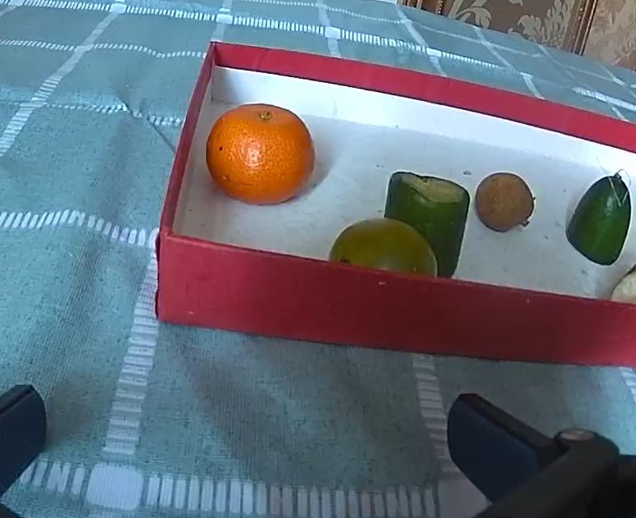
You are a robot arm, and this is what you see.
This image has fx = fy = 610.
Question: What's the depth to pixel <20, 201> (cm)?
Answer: 22

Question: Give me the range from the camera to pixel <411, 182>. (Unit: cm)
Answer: 22

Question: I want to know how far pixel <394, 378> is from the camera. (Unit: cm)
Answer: 19

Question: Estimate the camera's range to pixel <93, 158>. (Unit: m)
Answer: 0.26

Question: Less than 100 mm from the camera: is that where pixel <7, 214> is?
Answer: No

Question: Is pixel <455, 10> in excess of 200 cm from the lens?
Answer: No

